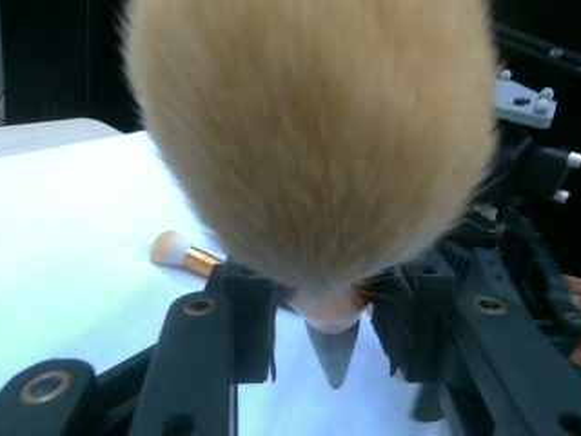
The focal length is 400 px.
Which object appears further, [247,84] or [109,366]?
[109,366]

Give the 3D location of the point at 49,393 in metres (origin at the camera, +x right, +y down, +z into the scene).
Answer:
(-0.033, 0.024, 0.054)

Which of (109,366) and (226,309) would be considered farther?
(109,366)

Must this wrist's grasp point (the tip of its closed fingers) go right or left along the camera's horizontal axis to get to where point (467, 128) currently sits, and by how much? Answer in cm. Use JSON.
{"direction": "right", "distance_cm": 1.7}

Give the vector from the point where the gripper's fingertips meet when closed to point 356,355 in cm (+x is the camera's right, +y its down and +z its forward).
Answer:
(4.7, 10.7, 21.6)

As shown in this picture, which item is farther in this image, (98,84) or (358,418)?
(98,84)

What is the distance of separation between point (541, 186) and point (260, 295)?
0.169 m

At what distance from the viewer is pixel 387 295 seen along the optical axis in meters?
0.088

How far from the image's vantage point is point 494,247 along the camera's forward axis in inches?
7.35

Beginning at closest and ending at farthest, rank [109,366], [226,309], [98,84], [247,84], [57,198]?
[247,84] < [226,309] < [109,366] < [57,198] < [98,84]

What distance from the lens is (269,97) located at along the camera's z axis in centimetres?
4.9

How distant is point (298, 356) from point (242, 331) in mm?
241

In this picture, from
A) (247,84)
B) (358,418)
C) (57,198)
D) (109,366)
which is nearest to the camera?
(247,84)

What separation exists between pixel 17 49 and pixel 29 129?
0.816 m

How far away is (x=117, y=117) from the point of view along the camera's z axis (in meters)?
1.327

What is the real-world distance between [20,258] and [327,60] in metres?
0.320

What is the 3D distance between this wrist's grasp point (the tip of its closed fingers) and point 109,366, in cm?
19.4

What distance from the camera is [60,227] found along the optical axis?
333 mm

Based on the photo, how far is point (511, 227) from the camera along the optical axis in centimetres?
19.2

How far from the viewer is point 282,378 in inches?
11.11

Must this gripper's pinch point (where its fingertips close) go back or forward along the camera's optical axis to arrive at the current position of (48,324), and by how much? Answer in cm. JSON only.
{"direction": "forward", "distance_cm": 13.6}

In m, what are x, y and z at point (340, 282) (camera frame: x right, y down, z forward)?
(0.008, 0.011, 0.067)

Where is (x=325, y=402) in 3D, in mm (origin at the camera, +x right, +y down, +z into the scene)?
(25, 131, 279)

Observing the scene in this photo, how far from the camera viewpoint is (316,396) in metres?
0.280

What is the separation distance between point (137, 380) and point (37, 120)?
4.833 ft

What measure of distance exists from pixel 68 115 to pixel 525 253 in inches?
58.14

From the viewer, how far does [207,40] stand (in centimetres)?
4.8
